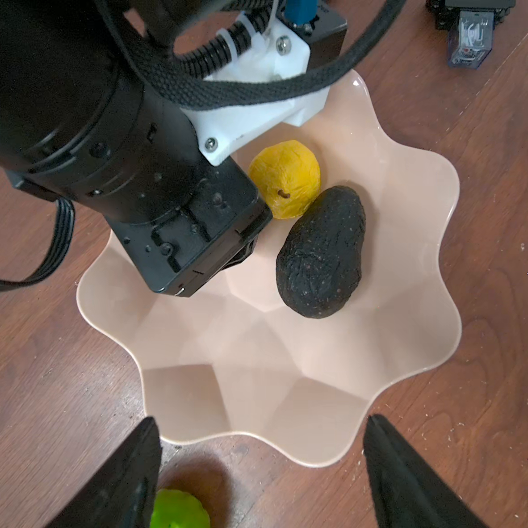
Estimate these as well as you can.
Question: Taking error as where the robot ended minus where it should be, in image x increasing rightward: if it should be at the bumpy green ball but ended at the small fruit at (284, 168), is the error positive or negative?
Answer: positive

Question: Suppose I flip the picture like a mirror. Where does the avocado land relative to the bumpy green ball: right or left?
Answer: left

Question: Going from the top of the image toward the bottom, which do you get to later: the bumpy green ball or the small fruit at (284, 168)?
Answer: the bumpy green ball

